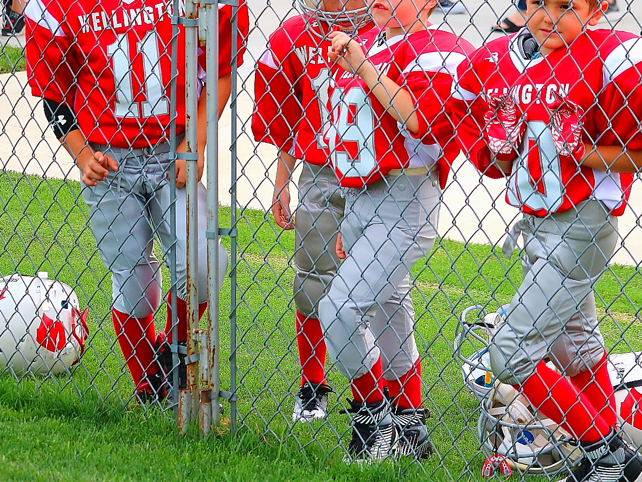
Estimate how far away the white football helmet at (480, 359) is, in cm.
631.2
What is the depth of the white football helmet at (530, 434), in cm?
578.1
